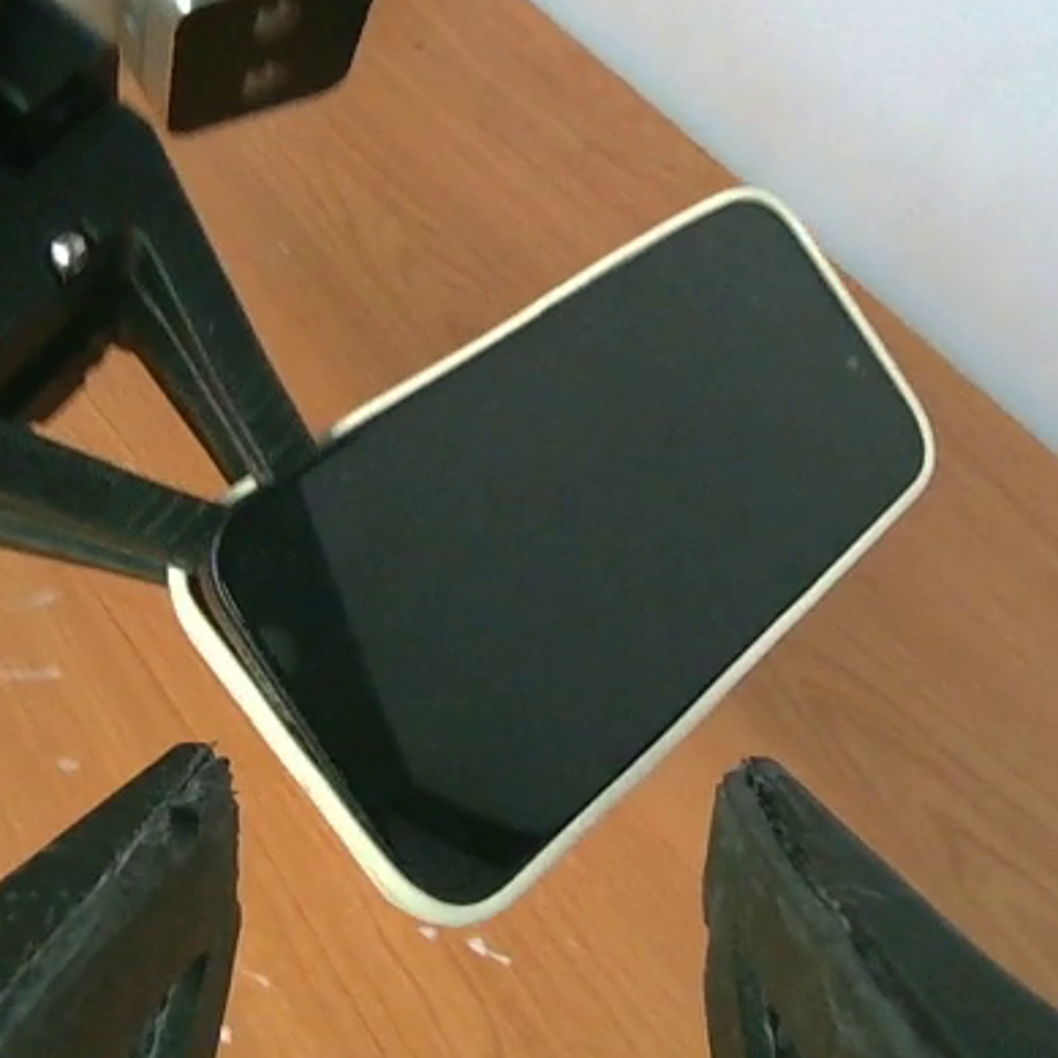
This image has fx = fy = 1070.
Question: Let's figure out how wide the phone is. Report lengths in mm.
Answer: 74 mm

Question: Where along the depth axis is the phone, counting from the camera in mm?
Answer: 170 mm

